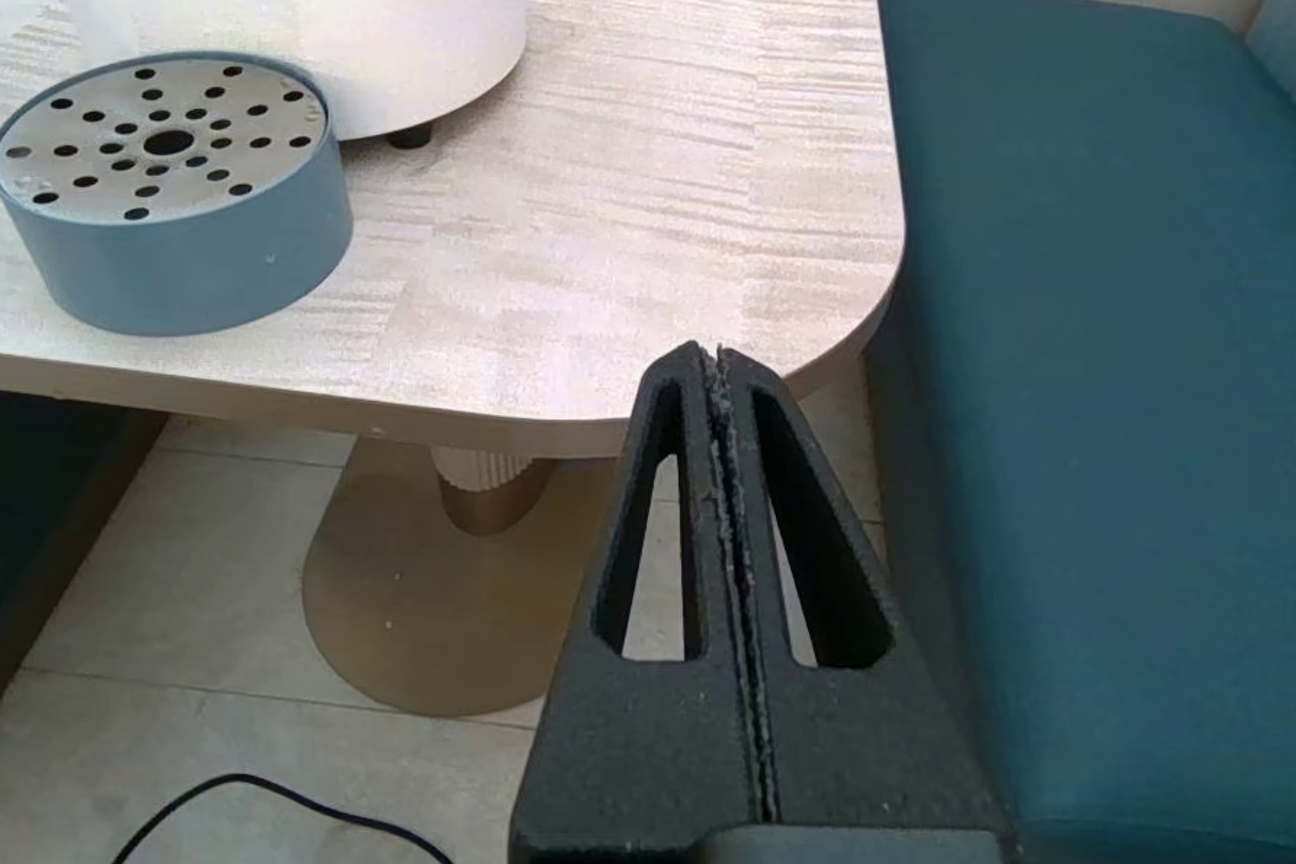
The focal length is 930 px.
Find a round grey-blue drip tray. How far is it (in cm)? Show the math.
Position in the image: (163, 164)
Edges: (18, 228), (339, 160)
Size in pixels = sqrt((339 - 18)^2 + (228 - 160)^2) = 328 px
Physical size: about 10.9 cm
Depth = focal length * physical size / size in pixels = 930 * 10.9 / 328 = 30.9 cm
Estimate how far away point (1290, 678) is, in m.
0.521
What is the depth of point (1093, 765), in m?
0.490
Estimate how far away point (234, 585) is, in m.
1.028
